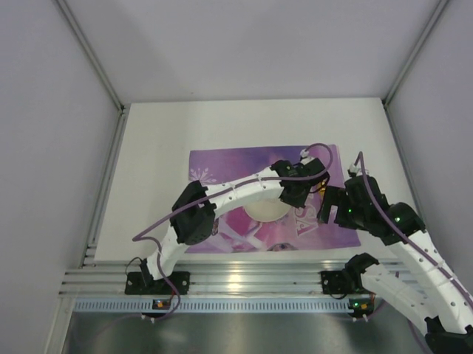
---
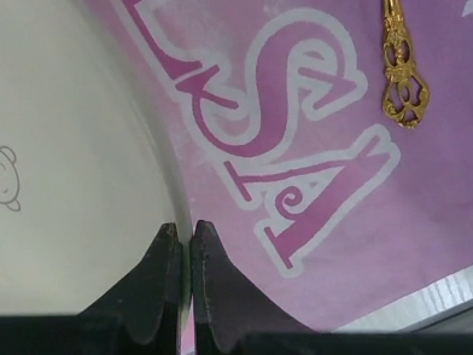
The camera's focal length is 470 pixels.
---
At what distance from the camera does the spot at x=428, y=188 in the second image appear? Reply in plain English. Roughly 233 millimeters.
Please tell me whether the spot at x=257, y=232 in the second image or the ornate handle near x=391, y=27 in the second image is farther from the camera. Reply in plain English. The spot at x=257, y=232 in the second image is more distant.
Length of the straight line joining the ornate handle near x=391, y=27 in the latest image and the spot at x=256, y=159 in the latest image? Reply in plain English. 78 millimeters or so.
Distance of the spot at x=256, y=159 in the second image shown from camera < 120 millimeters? No.
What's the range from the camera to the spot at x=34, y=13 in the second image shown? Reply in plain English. 142 millimeters from the camera.
